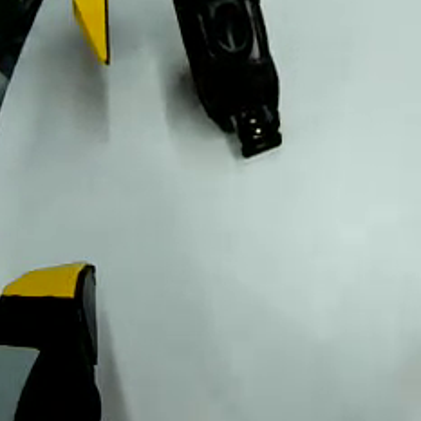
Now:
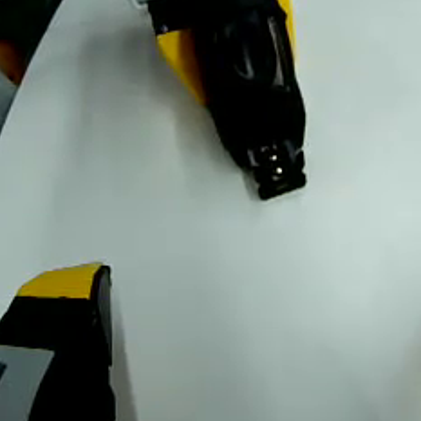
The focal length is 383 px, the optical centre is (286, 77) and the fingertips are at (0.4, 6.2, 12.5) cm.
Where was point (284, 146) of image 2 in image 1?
[262, 111]
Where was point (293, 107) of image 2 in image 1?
[269, 78]
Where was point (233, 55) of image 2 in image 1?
[218, 32]
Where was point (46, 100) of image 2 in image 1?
[37, 91]
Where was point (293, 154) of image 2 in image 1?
[270, 117]
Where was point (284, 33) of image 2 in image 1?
[259, 13]
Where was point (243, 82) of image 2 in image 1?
[225, 54]
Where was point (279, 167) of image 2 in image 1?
[258, 128]
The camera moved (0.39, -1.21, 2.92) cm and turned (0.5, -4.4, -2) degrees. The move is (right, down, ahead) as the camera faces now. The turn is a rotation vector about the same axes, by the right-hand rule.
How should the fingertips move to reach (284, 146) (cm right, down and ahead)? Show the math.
Same point in image 1: (262, 111)
Lens distortion: small
With the camera's turn undone = (262, 111) rotated by (-0.5, 4.4, 2) degrees = (290, 114)
Shift in y = 114 - 146 = -32 px
Pixels from centre = 114 - 77 = 37 px
Depth = (focal length × move down - pixels from centre × move ahead) / shift = (383 × (-1.21) - 37 × 2.92) / (-32) = (-463.43 - 108.04) / (-32) = -571.47 / (-32) = 17.9 cm
Right of the camera = (x - centre x) × depth / focal length = (284 - 286) × 17.9 / 383 = -0.1 cm
Down from the camera = (y - centre y) × depth / focal length = (146 - 77) × 17.9 / 383 = 3.2 cm
Offset = (right, down, depth) - fingertips = (-0.1, 3.2, 17.9) - (0.4, 6.2, 12.5) = (-0.5, -3.0, 5.4) cm
Between the fingers? no
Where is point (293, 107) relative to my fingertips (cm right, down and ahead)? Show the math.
Same point in image 1: (269, 78)
Lens distortion: small
With the camera's turn undone = (269, 78) rotated by (-0.5, 4.4, 2) degrees = (298, 81)
Shift in y = 81 - 107 = -26 px
Pixels from centre = 81 - 77 = 4 px
Depth = (focal length × move down - pixels from centre × move ahead) / shift = (383 × (-1.21) - 4 × 2.92) / (-26) = (-463.43 - 11.68) / (-26) = -475.11 / (-26) = 18.3 cm
Right of the camera = (x - centre x) × depth / focal length = (293 - 286) × 18.3 / 383 = 0.3 cm
Down from the camera = (y - centre y) × depth / focal length = (107 - 77) × 18.3 / 383 = 1.4 cm
Offset = (right, down, depth) - fingertips = (0.3, 1.4, 18.3) - (0.4, 6.2, 12.5) = (-0.1, -4.8, 5.8) cm
Between the fingers? no
